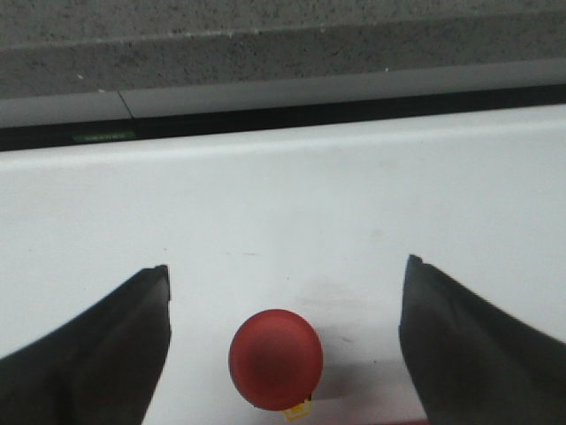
Question: How far does the camera sit from the spot at (x=263, y=168), in cm? Write numbers in words.
Answer: Thirty centimetres

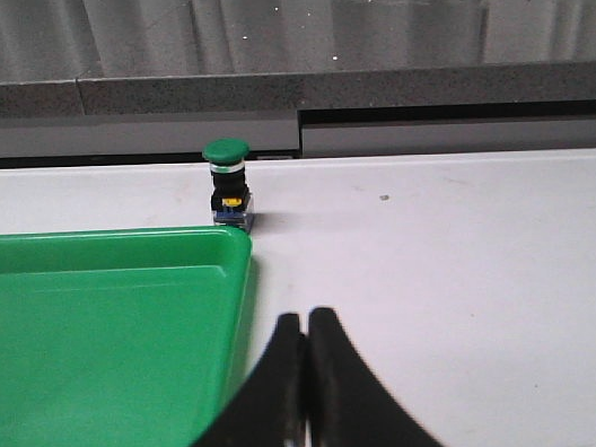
Question: How far does the camera sit from the spot at (x=260, y=345), in cm? Write numbers in words.
Answer: Thirty-six centimetres

